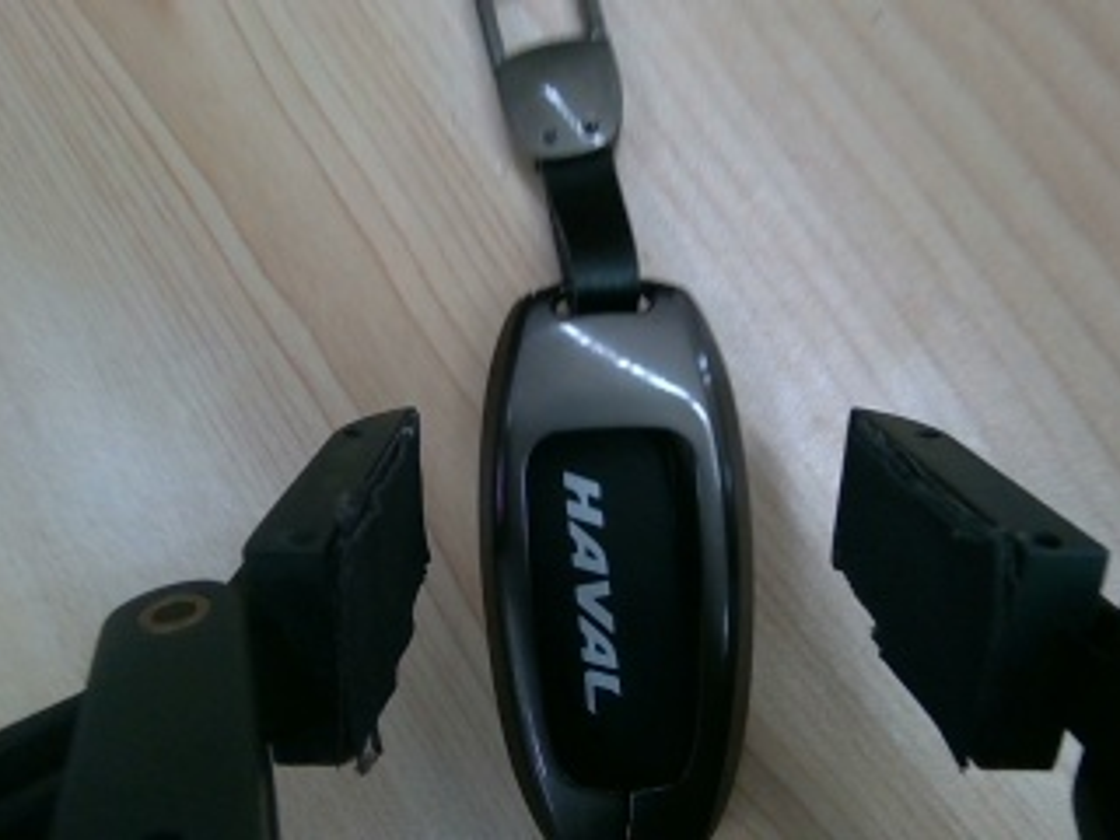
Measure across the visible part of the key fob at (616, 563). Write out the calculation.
Actual size ≈ 4.0 cm
Opposite edges: (483, 572), (749, 555)
Size in the image = √((749 − 483)² + (572 − 555)²) = 267 px
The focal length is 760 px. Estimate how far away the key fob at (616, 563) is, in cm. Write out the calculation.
Distance = focal length × actual size ÷ size in the image = 760 × 4.0 ÷ 267 = 11.4 cm
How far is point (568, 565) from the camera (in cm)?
11.3
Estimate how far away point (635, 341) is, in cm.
11.5
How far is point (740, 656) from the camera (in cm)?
11.3
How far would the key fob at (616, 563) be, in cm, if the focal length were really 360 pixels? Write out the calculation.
Distance = focal length × actual size ÷ size in the image = 360 × 4.0 ÷ 267 = 5.4 cm
